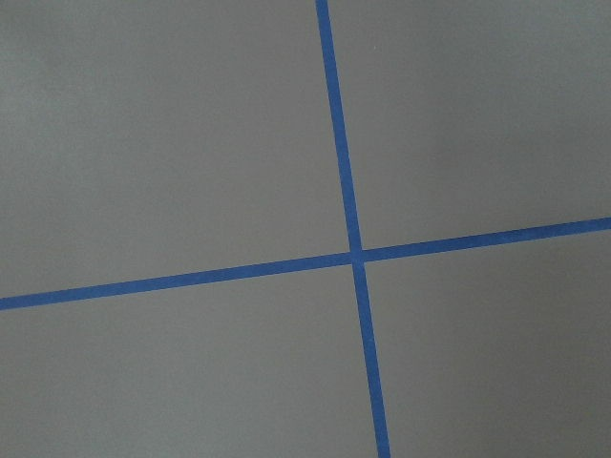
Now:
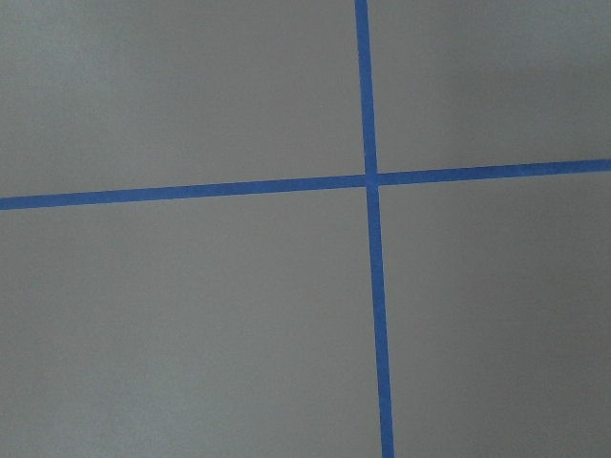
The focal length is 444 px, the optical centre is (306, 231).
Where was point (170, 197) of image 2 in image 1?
[160, 288]
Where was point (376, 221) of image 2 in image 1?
[365, 298]
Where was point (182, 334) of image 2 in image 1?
[180, 423]
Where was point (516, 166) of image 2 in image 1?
[499, 233]
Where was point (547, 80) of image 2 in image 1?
[522, 147]
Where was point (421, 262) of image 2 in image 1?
[413, 336]
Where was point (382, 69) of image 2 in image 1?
[359, 148]
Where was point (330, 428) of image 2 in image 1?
out of view
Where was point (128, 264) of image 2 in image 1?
[123, 356]
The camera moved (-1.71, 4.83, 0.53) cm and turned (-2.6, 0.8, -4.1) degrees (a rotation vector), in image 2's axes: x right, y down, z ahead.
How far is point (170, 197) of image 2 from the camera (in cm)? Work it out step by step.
Same point in image 1: (160, 288)
Lens distortion: small
With the camera's turn undone = (160, 288) rotated by (2.6, -0.8, 4.1) degrees = (151, 257)
Parallax in y = 257 − 197 = 60 px
Pixels from centre = 257 − 231 = 26 px
Depth = (focal length × move down − pixels from centre × move ahead) ÷ parallax = (444 × 4.83 − 26 × 0.53) ÷ 60 = (2144.52 − 13.78) ÷ 60 = 2130.74 ÷ 60 = 35.5 cm
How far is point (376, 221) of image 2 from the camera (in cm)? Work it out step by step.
Same point in image 1: (365, 298)
Lens distortion: small
With the camera's turn undone = (365, 298) rotated by (2.6, -0.8, 4.1) degrees = (354, 281)
Parallax in y = 281 − 221 = 60 px
Pixels from centre = 281 − 231 = 50 px
Depth = (focal length × move down − pixels from centre × move ahead) ÷ parallax = (444 × 4.83 − 50 × 0.53) ÷ 60 = (2144.52 − 26.5) ÷ 60 = 2118.02 ÷ 60 = 35.3 cm
